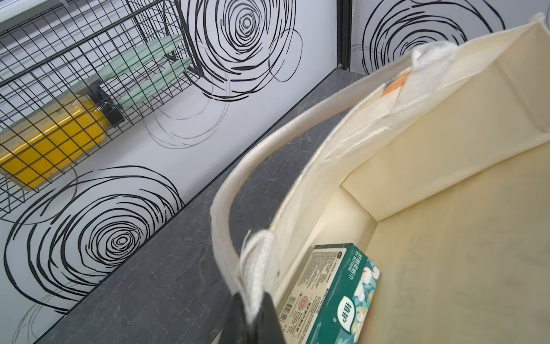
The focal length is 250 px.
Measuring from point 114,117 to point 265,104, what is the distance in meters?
0.440

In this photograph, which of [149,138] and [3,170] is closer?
[3,170]

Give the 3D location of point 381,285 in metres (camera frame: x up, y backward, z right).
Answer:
(-0.125, -0.309, 0.124)

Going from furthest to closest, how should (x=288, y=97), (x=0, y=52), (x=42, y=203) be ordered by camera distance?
(x=288, y=97) → (x=42, y=203) → (x=0, y=52)

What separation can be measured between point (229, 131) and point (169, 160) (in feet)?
0.512

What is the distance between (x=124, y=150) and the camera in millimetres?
437

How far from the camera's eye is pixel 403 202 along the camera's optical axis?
1.118 feet

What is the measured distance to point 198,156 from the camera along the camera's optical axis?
0.556 metres

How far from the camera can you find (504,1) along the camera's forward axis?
1.587 ft

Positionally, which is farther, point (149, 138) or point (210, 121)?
point (210, 121)

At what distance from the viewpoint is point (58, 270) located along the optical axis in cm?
43.5

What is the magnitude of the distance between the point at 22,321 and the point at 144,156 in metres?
0.360

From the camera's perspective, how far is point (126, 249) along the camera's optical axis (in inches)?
20.38

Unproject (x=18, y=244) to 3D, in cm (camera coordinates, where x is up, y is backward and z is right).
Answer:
(-11.4, -37.5, -43.0)

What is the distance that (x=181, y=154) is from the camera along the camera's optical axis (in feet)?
1.718

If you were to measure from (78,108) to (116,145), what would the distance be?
0.237 m

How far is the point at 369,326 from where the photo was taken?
290 millimetres

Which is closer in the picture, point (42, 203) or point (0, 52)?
point (0, 52)

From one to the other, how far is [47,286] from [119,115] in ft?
1.390

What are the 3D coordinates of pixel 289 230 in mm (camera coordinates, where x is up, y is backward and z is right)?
(-26, -117, 6)

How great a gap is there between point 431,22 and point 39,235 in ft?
2.923

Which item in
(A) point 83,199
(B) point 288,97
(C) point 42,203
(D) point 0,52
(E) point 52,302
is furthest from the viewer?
(B) point 288,97

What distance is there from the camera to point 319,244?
1.141ft
